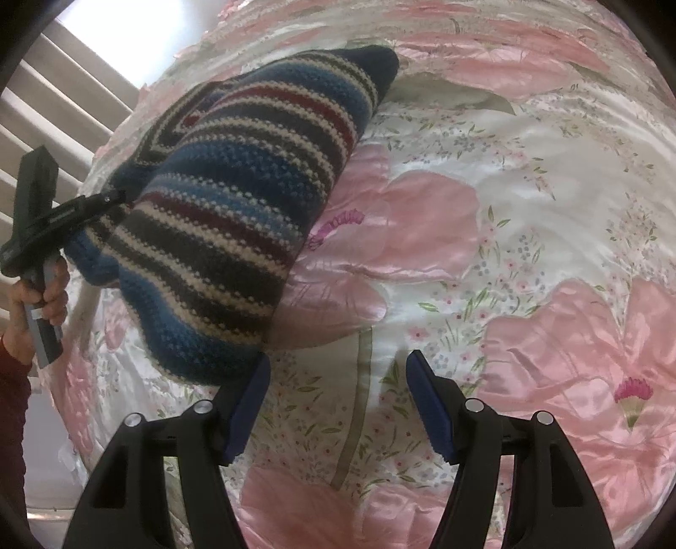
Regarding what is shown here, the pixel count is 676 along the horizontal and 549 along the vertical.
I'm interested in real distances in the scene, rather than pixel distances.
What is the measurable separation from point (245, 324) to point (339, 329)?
2.14 inches

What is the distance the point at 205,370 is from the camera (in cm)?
10.7

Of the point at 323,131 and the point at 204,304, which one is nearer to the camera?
the point at 204,304

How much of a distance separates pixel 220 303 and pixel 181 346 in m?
0.03

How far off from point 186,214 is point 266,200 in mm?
41

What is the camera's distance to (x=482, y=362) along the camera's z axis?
11.4cm

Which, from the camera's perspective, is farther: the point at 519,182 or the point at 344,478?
the point at 519,182

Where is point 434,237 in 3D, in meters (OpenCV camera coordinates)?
(0.059, -0.031, 0.148)

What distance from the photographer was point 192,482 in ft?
0.14

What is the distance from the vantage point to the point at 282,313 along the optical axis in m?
0.16

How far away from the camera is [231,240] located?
0.11 metres

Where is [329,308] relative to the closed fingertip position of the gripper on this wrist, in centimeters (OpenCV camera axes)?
(-0.6, -2.4, 2.4)

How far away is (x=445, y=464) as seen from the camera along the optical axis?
3.94 inches

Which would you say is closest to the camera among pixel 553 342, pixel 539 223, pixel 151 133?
pixel 553 342

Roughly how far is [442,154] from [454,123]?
0.129 ft

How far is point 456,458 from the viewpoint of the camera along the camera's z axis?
6.0cm

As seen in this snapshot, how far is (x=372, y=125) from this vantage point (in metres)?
0.19

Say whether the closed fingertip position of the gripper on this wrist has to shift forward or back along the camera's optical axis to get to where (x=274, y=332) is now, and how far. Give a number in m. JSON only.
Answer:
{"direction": "forward", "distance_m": 0.029}

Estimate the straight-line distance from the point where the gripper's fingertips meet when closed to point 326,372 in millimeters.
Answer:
17

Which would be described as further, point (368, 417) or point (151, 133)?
point (151, 133)

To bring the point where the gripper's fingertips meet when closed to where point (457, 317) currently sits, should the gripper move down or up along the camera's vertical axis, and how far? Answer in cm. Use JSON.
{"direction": "up", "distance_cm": 2.0}

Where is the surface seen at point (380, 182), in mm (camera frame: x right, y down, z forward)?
(31, -75, 175)

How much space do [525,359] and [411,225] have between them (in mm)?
105

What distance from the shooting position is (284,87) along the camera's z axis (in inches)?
5.07

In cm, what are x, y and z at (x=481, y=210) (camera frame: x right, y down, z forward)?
(9.1, -4.8, 14.1)

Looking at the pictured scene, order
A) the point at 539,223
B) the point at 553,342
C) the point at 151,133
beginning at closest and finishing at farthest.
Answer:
the point at 553,342 → the point at 539,223 → the point at 151,133

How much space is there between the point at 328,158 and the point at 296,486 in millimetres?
194
